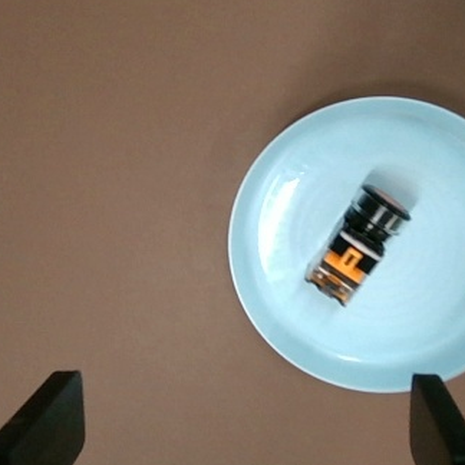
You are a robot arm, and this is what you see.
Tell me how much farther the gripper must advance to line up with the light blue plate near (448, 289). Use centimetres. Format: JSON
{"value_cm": 18}
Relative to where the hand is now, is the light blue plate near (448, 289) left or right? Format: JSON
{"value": "right"}
